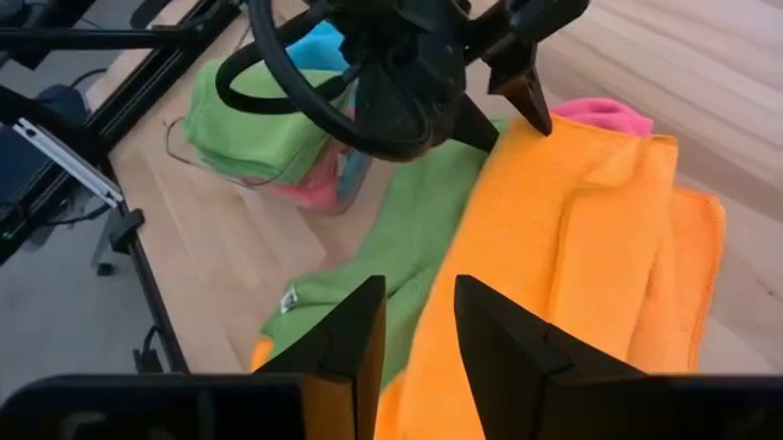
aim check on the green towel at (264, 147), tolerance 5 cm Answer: No
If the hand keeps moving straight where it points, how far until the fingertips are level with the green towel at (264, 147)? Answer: Something like 0.230 m.
